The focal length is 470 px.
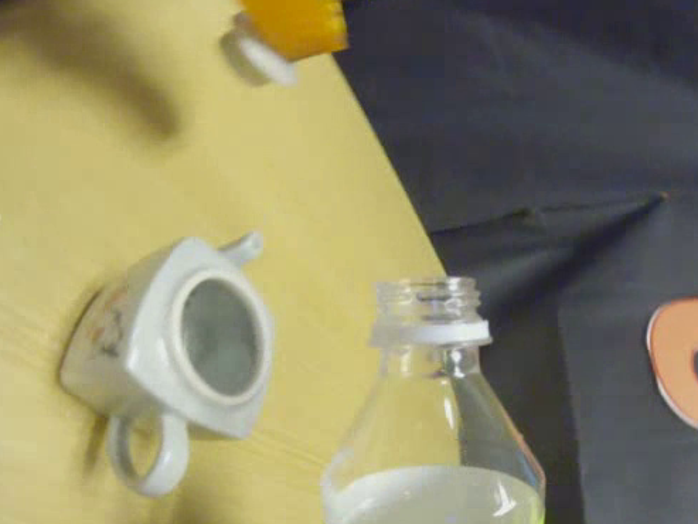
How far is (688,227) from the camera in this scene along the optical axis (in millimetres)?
684

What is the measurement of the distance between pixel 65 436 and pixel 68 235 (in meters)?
0.084

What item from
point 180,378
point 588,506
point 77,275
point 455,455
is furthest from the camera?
point 588,506

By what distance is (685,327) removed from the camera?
0.592 m

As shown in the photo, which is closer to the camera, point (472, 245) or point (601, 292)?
point (601, 292)

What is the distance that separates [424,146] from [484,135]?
13.6cm

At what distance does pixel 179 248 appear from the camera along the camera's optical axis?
147mm

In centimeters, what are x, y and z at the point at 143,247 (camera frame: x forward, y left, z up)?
(19.7, 9.1, 1.4)

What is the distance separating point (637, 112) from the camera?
866 mm

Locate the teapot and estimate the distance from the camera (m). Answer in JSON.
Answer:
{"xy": [176, 353], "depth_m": 0.127}

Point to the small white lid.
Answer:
[258,55]

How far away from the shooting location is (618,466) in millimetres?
528

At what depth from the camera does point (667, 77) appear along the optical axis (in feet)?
2.899

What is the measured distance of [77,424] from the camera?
0.444ft

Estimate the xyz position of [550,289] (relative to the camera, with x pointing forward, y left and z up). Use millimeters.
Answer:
(736, -334, -39)

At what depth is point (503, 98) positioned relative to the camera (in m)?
0.984

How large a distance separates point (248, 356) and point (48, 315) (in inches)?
3.10

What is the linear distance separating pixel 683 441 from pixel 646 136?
710 millimetres

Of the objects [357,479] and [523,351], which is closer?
[357,479]
